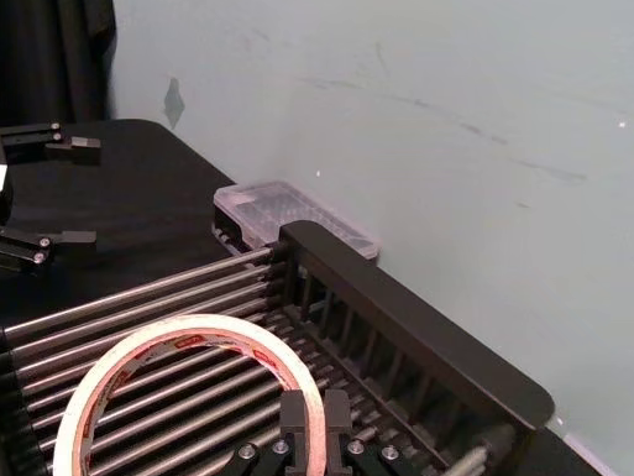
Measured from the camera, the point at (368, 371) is 33.5 centimetres away.
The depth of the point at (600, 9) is 26.3 centimetres.
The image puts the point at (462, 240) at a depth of 36.8 centimetres.
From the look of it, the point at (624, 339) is 29.0 centimetres from the camera.
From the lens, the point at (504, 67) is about 31.2 centimetres away.
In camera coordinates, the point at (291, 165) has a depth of 53.0 centimetres.
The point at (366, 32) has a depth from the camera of 39.9 centimetres.
